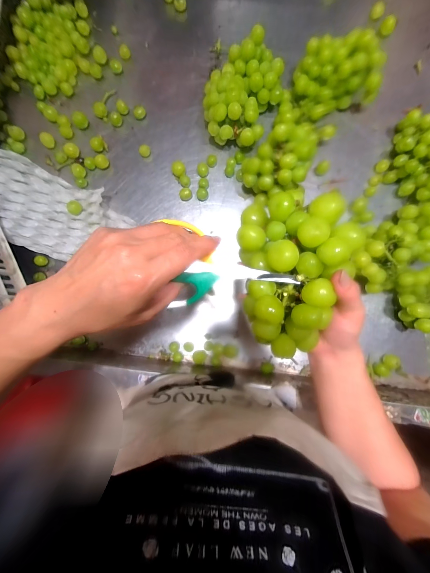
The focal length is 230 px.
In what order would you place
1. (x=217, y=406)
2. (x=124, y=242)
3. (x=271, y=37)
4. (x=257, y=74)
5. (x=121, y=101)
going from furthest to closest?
(x=271, y=37), (x=121, y=101), (x=257, y=74), (x=217, y=406), (x=124, y=242)

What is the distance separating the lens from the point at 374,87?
1.488ft

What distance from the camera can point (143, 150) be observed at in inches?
19.62

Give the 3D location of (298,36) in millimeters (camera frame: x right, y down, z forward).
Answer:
(203, -609, 560)

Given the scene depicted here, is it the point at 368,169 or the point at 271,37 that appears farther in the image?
the point at 271,37

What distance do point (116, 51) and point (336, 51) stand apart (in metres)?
0.463

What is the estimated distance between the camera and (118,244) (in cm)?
16.4

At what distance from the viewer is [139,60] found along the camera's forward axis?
521 mm

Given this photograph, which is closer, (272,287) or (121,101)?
(272,287)

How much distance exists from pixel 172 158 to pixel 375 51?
431 mm

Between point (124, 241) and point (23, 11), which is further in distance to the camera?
point (23, 11)

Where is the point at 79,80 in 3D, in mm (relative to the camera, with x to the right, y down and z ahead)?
(-301, -460, 513)

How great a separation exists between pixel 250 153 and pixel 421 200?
37.3 cm

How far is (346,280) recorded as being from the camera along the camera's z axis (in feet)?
0.603

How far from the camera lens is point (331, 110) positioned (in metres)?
0.500

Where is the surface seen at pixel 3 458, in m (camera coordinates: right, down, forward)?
(-0.182, 0.148, 0.198)

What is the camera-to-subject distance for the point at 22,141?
1.659 ft

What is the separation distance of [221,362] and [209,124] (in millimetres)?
481

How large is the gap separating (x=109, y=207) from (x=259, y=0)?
585 millimetres

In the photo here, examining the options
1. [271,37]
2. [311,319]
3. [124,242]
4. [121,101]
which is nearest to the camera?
[124,242]

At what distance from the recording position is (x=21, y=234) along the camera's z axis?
43.5 centimetres

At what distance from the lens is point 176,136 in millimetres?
506

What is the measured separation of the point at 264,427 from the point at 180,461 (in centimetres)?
7.6
